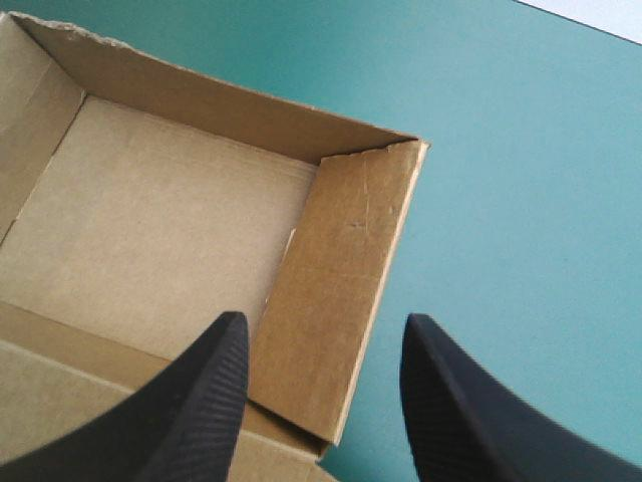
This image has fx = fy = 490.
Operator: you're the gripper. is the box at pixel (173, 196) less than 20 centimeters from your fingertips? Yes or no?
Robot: no
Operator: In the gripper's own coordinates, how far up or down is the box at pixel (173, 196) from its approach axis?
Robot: down 4.9 centimeters
